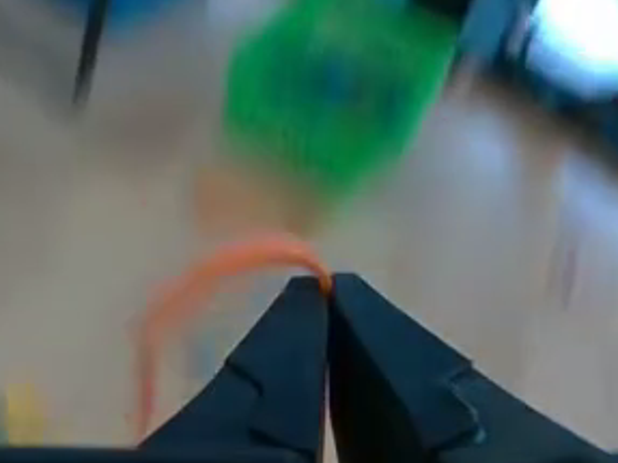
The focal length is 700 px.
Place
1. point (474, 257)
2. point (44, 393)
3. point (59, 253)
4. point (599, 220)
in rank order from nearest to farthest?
point (44, 393), point (59, 253), point (474, 257), point (599, 220)

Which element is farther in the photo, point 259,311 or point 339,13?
point 339,13

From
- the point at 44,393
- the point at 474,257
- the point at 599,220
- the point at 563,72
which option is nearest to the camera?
the point at 44,393

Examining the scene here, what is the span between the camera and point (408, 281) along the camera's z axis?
414mm

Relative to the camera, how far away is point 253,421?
0.063 metres

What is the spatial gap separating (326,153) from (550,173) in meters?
0.216

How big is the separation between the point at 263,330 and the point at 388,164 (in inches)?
15.62

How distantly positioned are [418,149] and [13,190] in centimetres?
27.9

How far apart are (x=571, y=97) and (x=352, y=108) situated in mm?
228

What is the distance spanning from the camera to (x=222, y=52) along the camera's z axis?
47.8 cm

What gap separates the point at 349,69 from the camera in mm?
496

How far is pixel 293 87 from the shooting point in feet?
1.515

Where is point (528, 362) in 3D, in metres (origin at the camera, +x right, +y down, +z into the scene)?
(0.124, 0.074, 0.413)

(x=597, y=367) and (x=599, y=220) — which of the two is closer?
(x=597, y=367)

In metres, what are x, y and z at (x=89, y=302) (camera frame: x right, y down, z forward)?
(-0.103, 0.033, 0.321)

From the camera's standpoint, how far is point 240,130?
1.396 feet

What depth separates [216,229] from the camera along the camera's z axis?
37.9cm

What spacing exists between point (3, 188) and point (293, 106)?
7.47 inches

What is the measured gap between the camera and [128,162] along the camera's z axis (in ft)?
1.254

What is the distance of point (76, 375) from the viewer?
296 millimetres

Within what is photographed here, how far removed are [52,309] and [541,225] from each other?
0.341m

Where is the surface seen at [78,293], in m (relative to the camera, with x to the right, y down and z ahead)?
(-0.108, 0.029, 0.320)

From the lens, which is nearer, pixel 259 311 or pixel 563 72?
pixel 259 311
